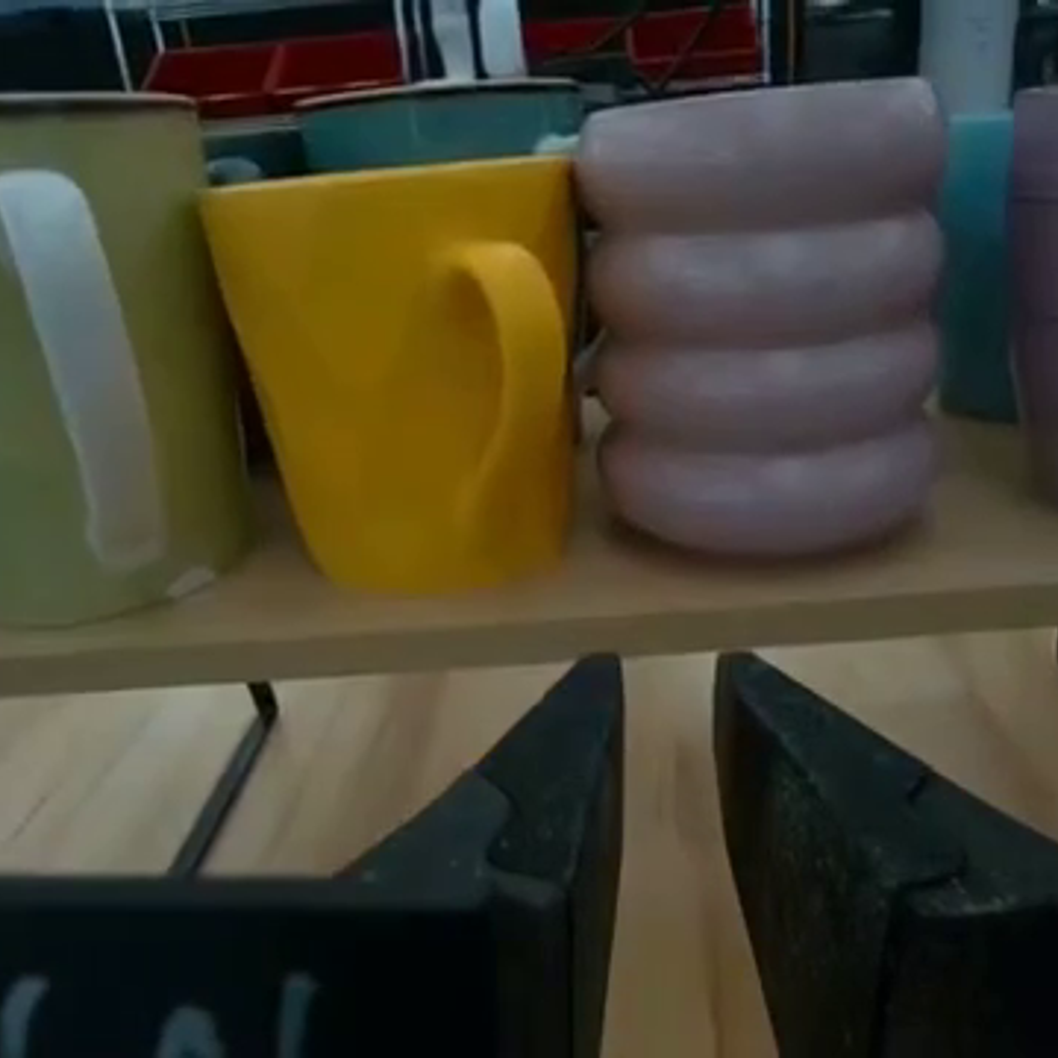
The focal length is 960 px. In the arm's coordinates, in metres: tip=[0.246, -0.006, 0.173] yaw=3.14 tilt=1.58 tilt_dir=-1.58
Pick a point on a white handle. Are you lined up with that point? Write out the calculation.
White handle: pixel (86, 360)
Spot straight below the gripper: below the image
Offset right in the image ≈ -0.115 m
Offset up in the image ≈ 0.103 m
Image right, in the arm's axes = (cos(yaw), sin(yaw)) = (cos(3.14), sin(3.14)) = (-1.000, 0.002)
Image up, in the arm's axes = (-sin(yaw), cos(yaw)) = (-0.002, -1.000)
Move = offset right × image right + offset up × image up = -0.115 × (-1.000, 0.002) + 0.103 × (-0.002, -1.000) = (0.115, -0.103) m
Target = tip + move = (0.246, -0.006) + (0.115, -0.103) = (0.361, -0.109) m
Length of the move = √(0.115² + (-0.103)²) = 0.154 m
Lined up (within 0.02 m)? 0.154 ≥ 0.02, so no
